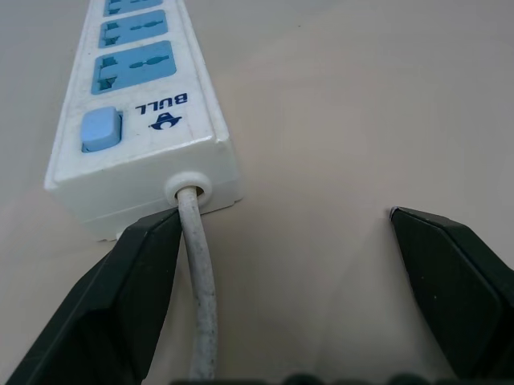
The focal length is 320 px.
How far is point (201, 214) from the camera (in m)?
0.121
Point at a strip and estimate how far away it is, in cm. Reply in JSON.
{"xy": [144, 120], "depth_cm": 10.0}
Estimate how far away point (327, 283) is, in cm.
9.9
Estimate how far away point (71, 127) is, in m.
0.102
